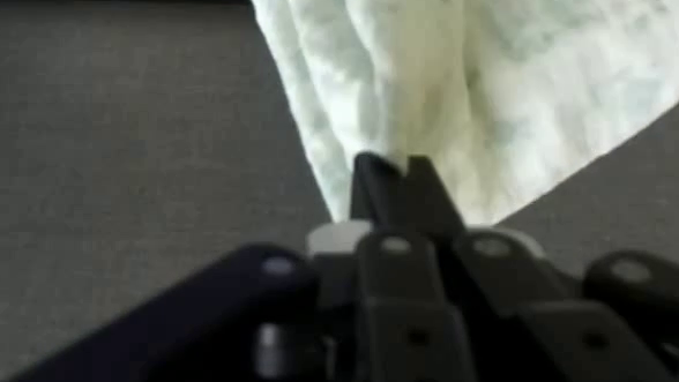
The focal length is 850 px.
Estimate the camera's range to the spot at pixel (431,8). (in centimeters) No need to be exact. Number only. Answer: 18
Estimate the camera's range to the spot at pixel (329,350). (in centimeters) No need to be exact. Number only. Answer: 13
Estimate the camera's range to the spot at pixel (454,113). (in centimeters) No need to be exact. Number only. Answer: 18
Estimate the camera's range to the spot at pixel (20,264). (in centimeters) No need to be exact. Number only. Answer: 59
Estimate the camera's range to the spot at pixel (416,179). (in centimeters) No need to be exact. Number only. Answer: 16
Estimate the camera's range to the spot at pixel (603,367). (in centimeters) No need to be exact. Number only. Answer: 10
